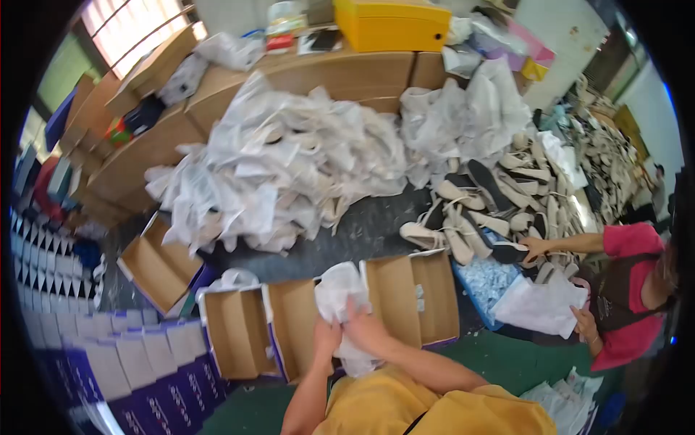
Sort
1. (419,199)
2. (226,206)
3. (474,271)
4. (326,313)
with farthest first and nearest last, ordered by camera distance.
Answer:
(419,199), (474,271), (226,206), (326,313)

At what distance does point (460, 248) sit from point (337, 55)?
690 millimetres

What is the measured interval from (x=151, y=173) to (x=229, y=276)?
54.2 centimetres

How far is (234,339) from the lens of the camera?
0.62m

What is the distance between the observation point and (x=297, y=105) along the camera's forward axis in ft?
1.75

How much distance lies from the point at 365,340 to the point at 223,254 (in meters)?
0.62

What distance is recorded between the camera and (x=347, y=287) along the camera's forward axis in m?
0.57

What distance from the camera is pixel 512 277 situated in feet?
2.14

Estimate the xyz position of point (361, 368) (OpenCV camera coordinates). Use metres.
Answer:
(0.024, 0.361, 0.469)

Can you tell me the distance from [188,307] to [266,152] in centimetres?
64.7

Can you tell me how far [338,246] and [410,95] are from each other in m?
0.60

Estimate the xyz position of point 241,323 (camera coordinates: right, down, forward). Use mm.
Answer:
(-362, 328, 613)

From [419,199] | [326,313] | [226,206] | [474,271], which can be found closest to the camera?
[326,313]

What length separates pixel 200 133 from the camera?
2.047ft

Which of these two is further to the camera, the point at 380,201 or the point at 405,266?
the point at 380,201

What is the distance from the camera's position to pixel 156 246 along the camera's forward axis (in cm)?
64.7

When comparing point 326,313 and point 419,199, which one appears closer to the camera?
point 326,313

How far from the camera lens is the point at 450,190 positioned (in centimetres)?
68.2

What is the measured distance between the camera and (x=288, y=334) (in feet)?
1.98

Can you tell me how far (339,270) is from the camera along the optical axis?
0.57m

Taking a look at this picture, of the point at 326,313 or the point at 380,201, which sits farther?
the point at 380,201

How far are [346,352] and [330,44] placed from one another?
2.819 feet

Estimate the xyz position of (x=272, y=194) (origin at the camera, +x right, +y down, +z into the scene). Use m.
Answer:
(-0.236, -0.085, 0.628)
